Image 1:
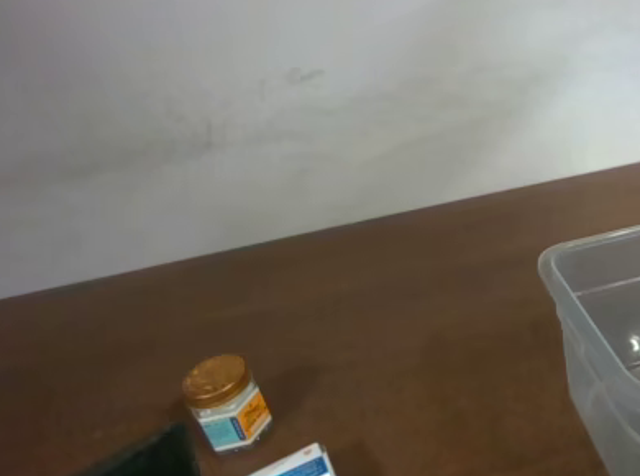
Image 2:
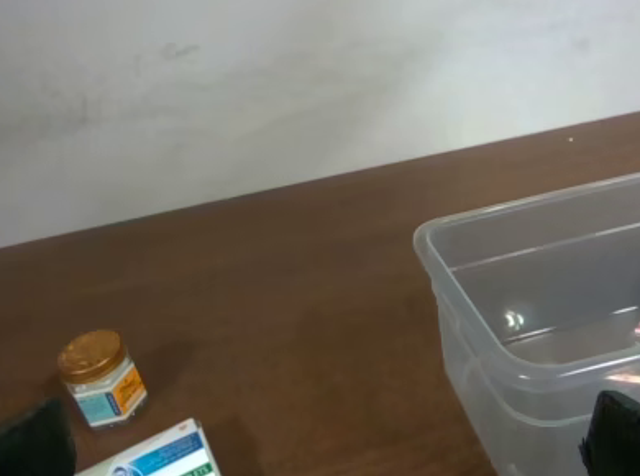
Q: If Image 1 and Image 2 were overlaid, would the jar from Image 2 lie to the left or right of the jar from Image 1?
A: left
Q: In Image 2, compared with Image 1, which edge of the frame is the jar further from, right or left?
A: right
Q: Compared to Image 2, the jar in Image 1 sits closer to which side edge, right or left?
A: right
